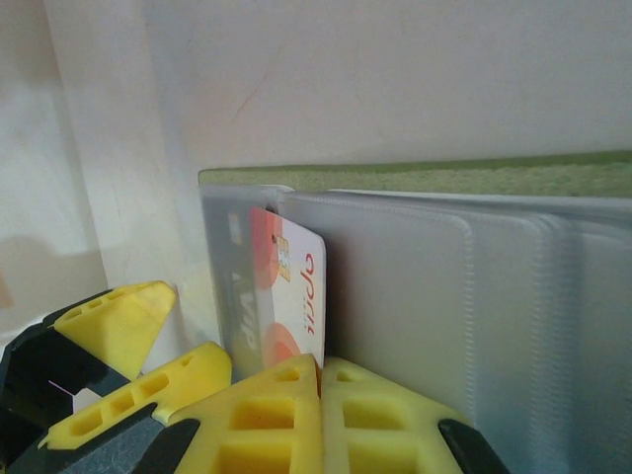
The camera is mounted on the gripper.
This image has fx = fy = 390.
Input: distance from the white card @ (296, 286) to the point at (434, 70)? No need to be exact. Reply in plain English.
Output: The vector from the white card @ (296, 286) to the point at (434, 70) has a length of 63 mm.
Input: distance from the point at (184, 261) to the point at (371, 135)? No need to be exact. Reply in plain English.
Output: The vector from the point at (184, 261) to the point at (371, 135) has a length of 160 mm.
Input: distance from the point at (253, 158) to the point at (328, 322)? No need to be exact. Reply in plain English.
Output: The vector from the point at (253, 158) to the point at (328, 322) has a length of 58 mm.
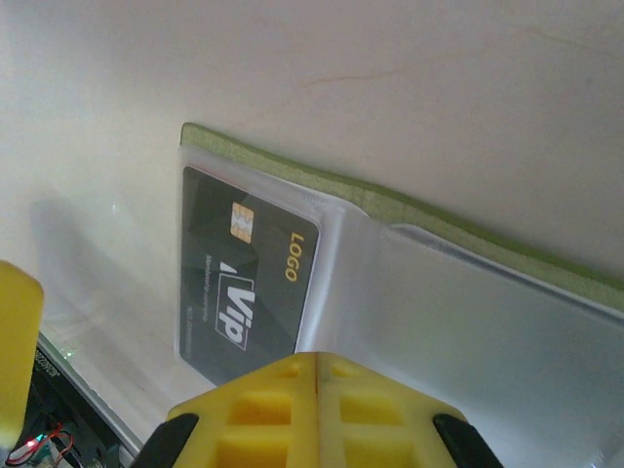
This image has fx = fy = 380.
Input: distance from the black credit card @ (244, 283) to the card holder @ (292, 181)? No need to be exact. Reply in plain English.
Output: The vector from the black credit card @ (244, 283) to the card holder @ (292, 181) has a length of 38 mm.
Input: distance from the point at (398, 281) to the point at (286, 420)? No need to be exact. Reply in plain English.
Output: The vector from the point at (398, 281) to the point at (286, 420) has a length of 46 mm.
Input: distance from the point at (113, 370) to the point at (50, 120)? No need to be exact. Reply in plain English.
Output: The vector from the point at (113, 370) to the point at (50, 120) has a length of 155 mm.
